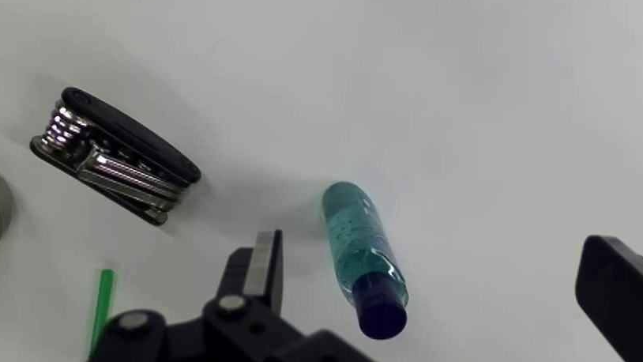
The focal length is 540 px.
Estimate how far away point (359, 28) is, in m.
0.308
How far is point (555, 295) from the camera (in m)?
0.402
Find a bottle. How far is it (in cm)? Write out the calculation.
Pixel: (367, 271)
Edges: (334, 272), (390, 249)
Span in the image = sqrt((390 - 334)^2 + (272 - 249)^2) = 61 px
Physical span: about 3.1 cm
Distance = focal length * physical span / span in the image = 540 * 3.1 / 61 = 27.4 cm
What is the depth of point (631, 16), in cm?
31.5
